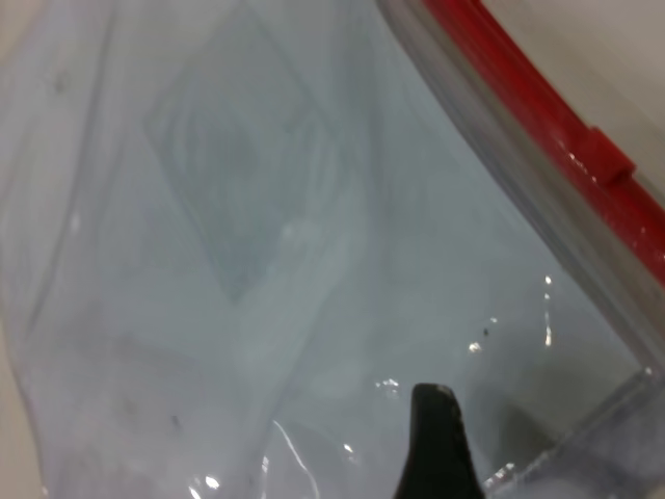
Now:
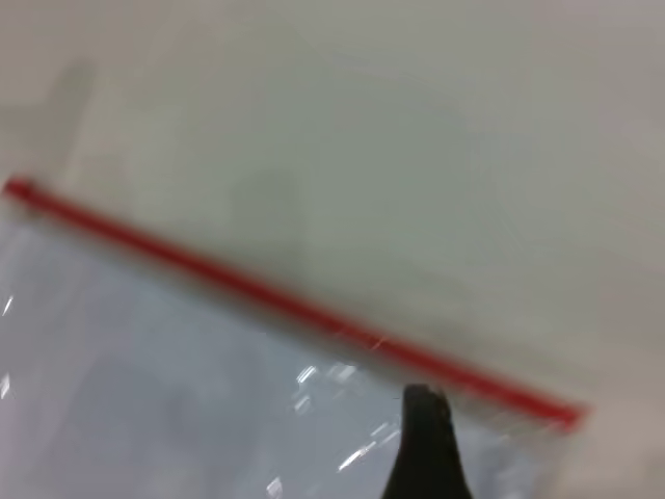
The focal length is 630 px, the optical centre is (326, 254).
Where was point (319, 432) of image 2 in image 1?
[508, 261]
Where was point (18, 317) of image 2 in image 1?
[100, 199]
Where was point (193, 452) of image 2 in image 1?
[328, 323]
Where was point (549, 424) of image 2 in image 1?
out of view
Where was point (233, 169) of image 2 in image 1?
out of view
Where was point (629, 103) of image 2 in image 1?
out of view
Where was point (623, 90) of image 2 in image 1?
out of view
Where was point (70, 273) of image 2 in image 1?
[142, 131]
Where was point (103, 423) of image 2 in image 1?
[212, 305]
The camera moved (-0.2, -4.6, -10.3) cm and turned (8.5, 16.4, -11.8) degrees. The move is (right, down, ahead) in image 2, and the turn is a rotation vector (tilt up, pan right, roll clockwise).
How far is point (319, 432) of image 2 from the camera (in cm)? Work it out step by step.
In image 1: (508, 261)
Lens distortion: small
Corrected for the turn = (508, 261) rotated by (-8.5, -16.4, 11.8) degrees = (310, 371)
Shift in y = 371 - 432 = -61 px
Pixels from centre = 371 - 254 = 117 px
Depth = (focal length × move down - pixels from centre × move ahead) / shift = (630 × (-4.6) - 117 × (-10.3)) / (-61) = (-2898 - (-1205.1)) / (-61) = -1692.9 / (-61) = 27.8 cm
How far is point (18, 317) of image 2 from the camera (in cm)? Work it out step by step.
In image 1: (100, 199)
Lens distortion: small
Corrected for the turn = (100, 199) rotated by (-8.5, -16.4, 11.8) degrees = (-120, 219)
Shift in x = -120 - 18 = -138 px
Pixels from centre = -120 - 326 = -446 px
Depth = (focal length × move right - pixels from centre × move ahead) / shift = (630 × (-0.2) - (-446) × (-10.3)) / (-138) = (-126 - 4593.8) / (-138) = -4719.8 / (-138) = 34.2 cm
